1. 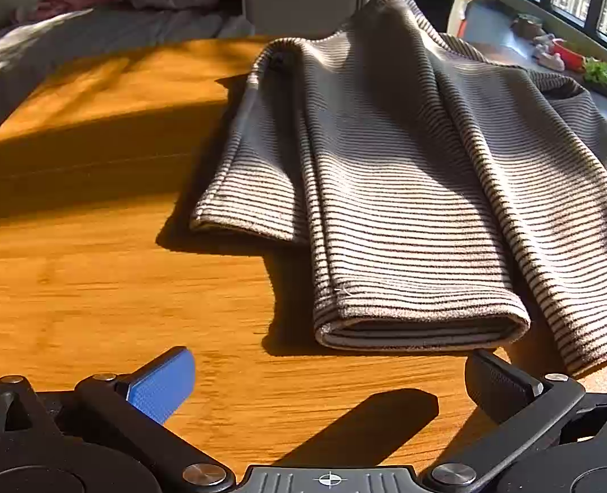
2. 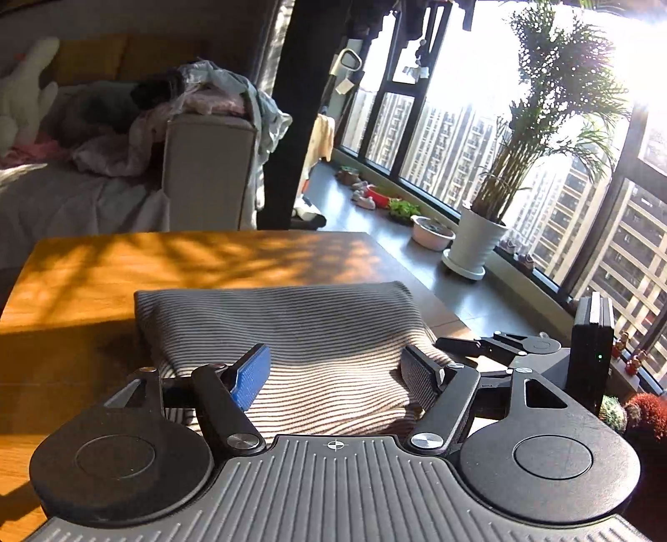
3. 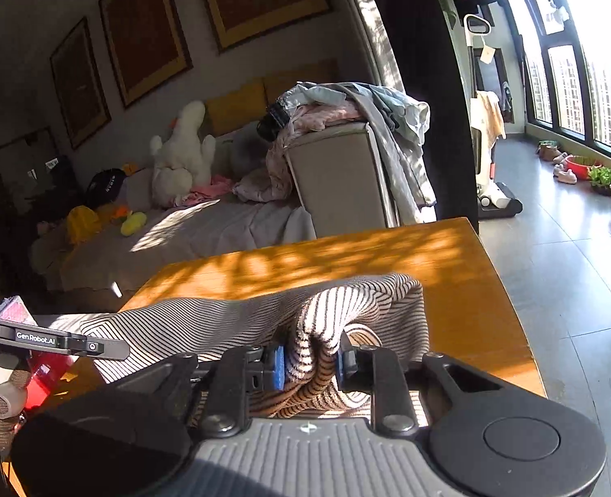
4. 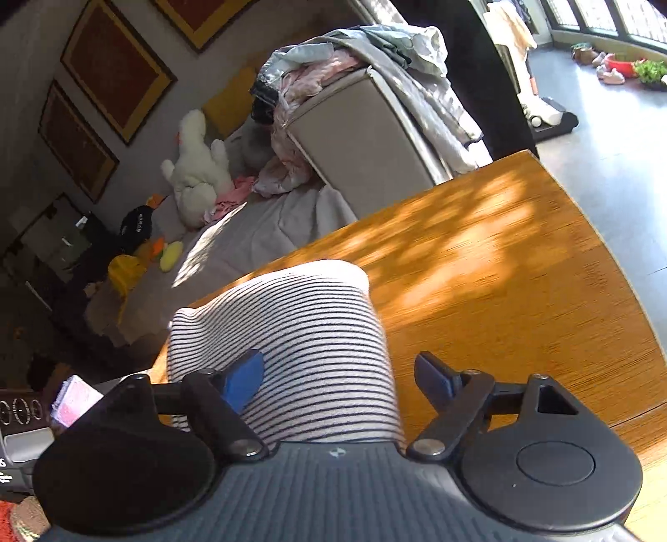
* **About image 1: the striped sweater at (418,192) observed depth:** 21.5 centimetres
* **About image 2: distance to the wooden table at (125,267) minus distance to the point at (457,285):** -145.1 centimetres
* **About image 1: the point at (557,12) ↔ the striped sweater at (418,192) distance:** 327.1 centimetres
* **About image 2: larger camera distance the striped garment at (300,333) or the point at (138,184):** the point at (138,184)
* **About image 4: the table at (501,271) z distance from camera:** 18.6 centimetres
